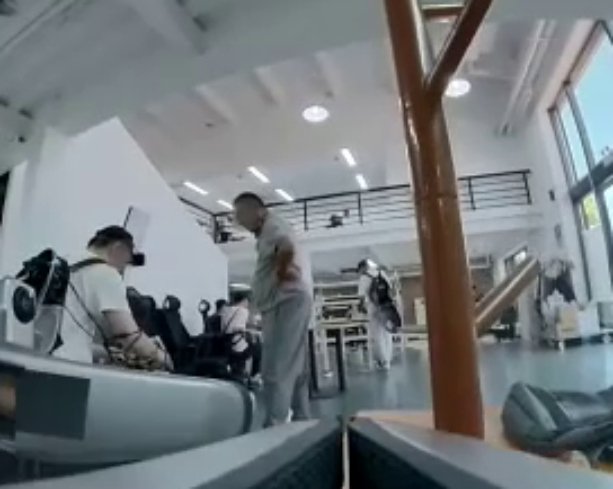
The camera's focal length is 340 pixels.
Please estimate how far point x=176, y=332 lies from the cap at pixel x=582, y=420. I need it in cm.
366 cm

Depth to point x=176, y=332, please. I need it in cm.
359 cm

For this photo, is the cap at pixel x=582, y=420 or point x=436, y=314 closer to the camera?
point x=436, y=314

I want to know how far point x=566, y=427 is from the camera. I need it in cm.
67 cm

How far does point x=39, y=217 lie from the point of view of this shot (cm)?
236 cm

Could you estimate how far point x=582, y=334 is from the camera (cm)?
422 cm

